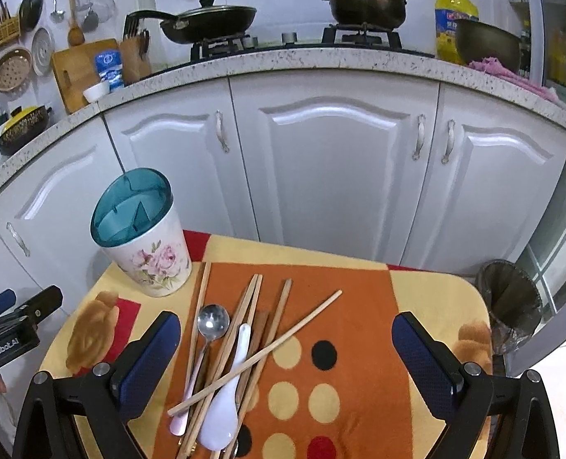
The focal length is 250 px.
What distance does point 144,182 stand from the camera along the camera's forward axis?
1.034 ft

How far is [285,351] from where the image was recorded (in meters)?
0.248

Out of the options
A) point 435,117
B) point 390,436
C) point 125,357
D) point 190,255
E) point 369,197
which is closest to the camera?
point 125,357

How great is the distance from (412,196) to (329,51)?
38.7 centimetres

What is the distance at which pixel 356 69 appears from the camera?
0.405 metres

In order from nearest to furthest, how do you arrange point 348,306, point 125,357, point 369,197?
1. point 125,357
2. point 348,306
3. point 369,197

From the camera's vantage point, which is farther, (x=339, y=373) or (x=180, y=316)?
(x=180, y=316)

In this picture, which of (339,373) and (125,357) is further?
(339,373)

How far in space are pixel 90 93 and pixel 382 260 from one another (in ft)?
3.859

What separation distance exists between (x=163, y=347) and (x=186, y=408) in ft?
0.544

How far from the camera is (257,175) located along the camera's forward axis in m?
0.640

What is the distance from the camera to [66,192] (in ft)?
1.676

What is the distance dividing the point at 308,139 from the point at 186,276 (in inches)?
15.30

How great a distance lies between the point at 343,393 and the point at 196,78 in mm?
611

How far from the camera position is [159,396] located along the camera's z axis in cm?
21.0

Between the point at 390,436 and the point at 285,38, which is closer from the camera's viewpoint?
the point at 390,436

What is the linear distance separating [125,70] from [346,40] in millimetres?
851

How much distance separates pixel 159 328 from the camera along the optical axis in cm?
8.8

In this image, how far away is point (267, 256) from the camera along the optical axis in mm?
358

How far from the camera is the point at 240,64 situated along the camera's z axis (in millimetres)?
429

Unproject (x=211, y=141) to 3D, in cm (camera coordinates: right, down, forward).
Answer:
(-17.9, -22.4, 59.7)

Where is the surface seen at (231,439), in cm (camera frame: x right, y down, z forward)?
(-4.7, 18.8, 16.7)

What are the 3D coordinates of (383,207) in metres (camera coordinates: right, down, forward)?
(0.256, -0.058, 0.613)
